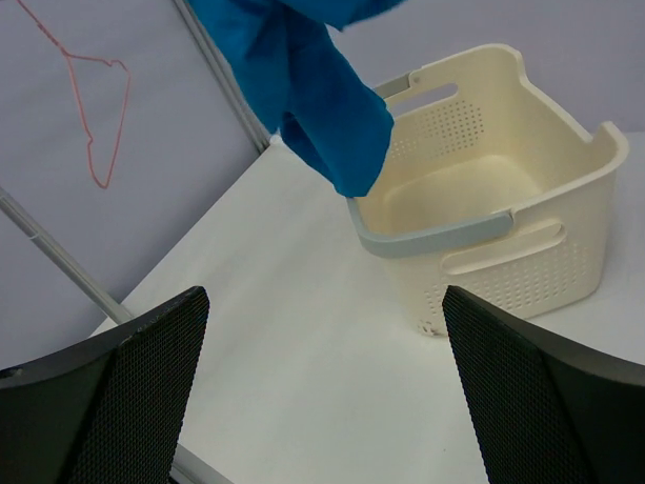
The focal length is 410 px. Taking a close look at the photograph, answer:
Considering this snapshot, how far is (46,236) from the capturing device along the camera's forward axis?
1.961 feet

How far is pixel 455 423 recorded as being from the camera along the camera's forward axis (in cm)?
43.4

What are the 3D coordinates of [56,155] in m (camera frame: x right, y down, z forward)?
(-0.495, -0.161, 0.766)

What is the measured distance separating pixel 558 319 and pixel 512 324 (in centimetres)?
43.4

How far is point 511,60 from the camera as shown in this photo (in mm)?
569

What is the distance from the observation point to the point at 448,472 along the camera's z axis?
40.3cm

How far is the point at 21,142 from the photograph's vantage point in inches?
28.41

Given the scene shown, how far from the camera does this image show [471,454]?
40.7cm

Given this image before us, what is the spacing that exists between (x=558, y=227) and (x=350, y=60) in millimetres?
567

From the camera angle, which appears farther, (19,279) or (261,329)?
(19,279)

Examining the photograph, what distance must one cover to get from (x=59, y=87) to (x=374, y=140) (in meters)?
0.664

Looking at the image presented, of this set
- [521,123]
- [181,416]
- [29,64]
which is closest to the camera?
[181,416]

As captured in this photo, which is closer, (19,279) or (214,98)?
(19,279)

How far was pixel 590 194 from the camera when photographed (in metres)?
0.355

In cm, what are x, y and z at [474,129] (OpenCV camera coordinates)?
(25.6, -18.9, 69.1)

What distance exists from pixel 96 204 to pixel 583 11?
0.893 meters

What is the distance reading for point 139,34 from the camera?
84.9 centimetres

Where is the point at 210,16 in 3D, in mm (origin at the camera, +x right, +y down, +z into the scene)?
(-72, -145, 264)

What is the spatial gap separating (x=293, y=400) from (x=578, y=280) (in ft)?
1.203

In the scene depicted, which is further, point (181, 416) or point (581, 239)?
point (581, 239)

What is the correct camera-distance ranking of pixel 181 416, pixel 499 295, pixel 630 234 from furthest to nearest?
pixel 630 234 > pixel 499 295 > pixel 181 416

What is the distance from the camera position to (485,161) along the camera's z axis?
27.94 inches

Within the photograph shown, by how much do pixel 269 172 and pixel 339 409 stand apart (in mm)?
653
